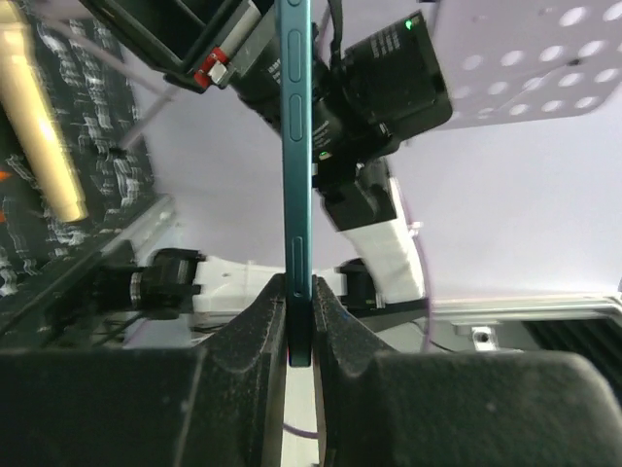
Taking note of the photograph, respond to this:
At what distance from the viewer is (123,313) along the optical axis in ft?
1.881

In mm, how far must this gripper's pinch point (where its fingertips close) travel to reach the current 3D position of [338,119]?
149

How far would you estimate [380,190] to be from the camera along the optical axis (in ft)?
1.001

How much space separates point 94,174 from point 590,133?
812 mm

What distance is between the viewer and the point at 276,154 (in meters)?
0.714

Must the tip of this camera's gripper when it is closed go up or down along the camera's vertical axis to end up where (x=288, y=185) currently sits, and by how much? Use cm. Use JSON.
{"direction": "up", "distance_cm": 3.3}

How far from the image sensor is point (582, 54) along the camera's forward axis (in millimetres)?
426

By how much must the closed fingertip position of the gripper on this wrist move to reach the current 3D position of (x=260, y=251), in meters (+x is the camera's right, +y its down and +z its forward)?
(-0.090, 0.013, 0.668)

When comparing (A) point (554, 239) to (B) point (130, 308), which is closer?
(B) point (130, 308)

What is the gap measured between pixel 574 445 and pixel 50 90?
567mm

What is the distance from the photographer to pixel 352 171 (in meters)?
0.282

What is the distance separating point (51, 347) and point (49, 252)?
0.359 feet

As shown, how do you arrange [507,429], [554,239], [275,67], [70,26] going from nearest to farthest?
[507,429]
[275,67]
[70,26]
[554,239]

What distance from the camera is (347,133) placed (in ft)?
0.883

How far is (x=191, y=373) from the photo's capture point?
3.6cm

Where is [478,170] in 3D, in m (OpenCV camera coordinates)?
(0.326, -0.123, 0.705)

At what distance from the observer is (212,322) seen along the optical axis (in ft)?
2.861

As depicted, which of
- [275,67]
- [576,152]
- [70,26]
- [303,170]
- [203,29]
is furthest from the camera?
[576,152]

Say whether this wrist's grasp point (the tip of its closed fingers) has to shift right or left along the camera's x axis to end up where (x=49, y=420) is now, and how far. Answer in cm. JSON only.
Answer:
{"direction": "left", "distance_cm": 1.9}

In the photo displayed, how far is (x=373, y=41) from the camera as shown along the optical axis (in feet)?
0.755

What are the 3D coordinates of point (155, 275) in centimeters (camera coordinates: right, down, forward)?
(-19.0, 5.0, 48.4)

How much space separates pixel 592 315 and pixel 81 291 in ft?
3.188

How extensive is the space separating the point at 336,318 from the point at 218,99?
2.139 ft

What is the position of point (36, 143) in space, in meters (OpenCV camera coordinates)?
(-0.280, -0.097, 0.393)

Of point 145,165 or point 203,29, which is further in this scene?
point 145,165

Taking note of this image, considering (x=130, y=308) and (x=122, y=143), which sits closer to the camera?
(x=130, y=308)

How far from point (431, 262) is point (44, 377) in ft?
2.721
